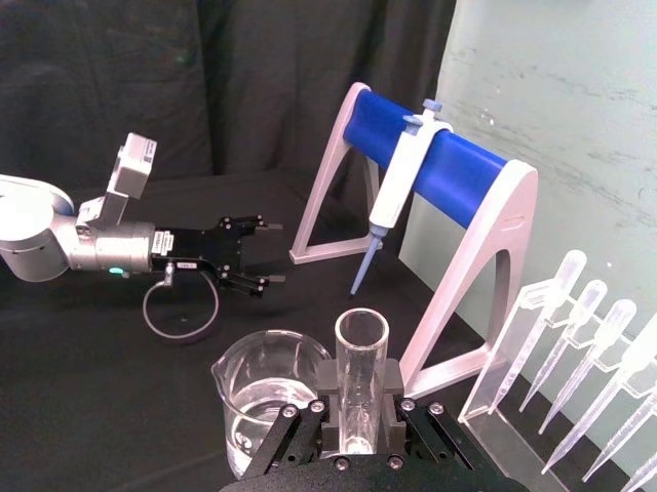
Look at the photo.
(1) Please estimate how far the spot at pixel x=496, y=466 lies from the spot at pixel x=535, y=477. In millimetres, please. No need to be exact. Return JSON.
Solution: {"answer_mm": 36}
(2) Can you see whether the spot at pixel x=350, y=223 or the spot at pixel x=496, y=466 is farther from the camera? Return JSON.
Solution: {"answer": "spot at pixel x=350, y=223"}
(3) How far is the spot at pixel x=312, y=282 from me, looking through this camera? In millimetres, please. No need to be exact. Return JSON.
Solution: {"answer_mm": 618}
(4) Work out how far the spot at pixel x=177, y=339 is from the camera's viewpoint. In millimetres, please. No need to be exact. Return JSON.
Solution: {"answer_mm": 492}
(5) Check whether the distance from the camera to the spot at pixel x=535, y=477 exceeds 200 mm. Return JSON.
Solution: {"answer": true}
